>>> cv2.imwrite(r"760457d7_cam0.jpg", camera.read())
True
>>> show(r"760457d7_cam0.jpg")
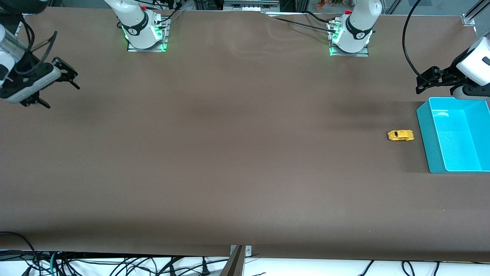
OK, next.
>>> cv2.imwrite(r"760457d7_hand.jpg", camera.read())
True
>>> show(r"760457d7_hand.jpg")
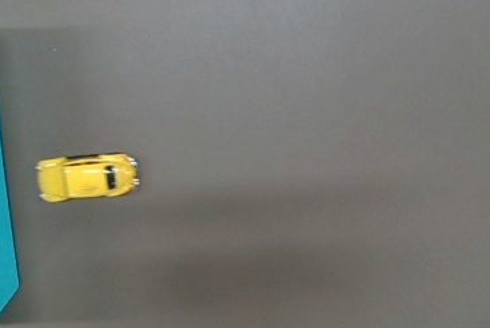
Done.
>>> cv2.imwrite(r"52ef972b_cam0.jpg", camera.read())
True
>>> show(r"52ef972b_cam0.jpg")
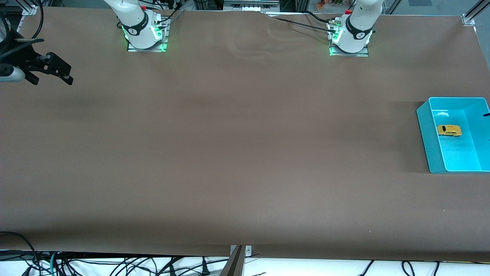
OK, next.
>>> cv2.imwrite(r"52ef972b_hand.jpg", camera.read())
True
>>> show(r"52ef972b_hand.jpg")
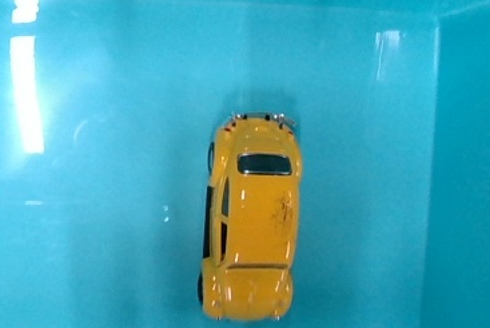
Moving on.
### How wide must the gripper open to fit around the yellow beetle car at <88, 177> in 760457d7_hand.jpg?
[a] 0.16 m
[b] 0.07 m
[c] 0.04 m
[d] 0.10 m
[c] 0.04 m

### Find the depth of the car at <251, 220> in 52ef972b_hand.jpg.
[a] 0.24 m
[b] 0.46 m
[a] 0.24 m

